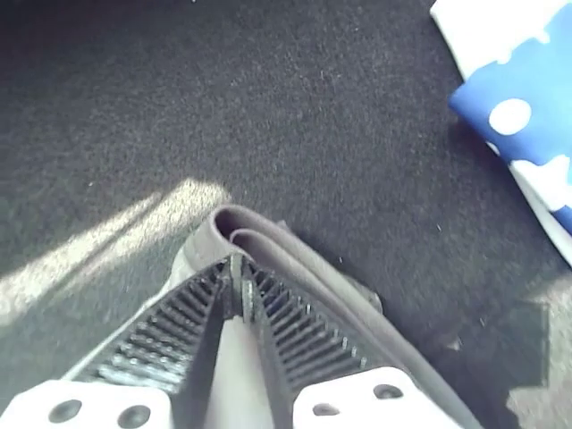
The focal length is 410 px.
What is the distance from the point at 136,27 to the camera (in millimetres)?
162

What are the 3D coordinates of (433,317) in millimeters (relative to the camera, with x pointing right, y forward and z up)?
(58, 152, -41)

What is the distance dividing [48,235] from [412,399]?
0.14m

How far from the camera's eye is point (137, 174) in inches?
6.23

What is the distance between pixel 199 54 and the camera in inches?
6.34

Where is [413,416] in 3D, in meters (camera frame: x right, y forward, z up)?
(0.024, 0.071, -0.036)

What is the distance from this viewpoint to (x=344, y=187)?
0.511 ft

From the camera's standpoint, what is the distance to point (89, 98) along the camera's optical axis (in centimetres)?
16.1

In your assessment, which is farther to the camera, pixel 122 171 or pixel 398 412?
pixel 122 171

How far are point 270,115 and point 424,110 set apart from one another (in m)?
0.06

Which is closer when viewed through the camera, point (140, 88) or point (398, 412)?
point (398, 412)

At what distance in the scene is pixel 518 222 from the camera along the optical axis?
0.15m

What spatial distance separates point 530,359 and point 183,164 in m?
0.15

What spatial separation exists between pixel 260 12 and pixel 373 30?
1.76 inches

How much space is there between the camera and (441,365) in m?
0.15

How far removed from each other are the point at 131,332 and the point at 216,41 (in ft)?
0.38

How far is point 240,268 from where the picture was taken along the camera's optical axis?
0.12 meters

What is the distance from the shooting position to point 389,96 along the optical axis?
0.16 metres

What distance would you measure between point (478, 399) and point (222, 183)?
0.12 meters

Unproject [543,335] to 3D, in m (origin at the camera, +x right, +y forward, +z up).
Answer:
(0.099, 0.151, -0.047)

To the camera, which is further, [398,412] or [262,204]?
[262,204]
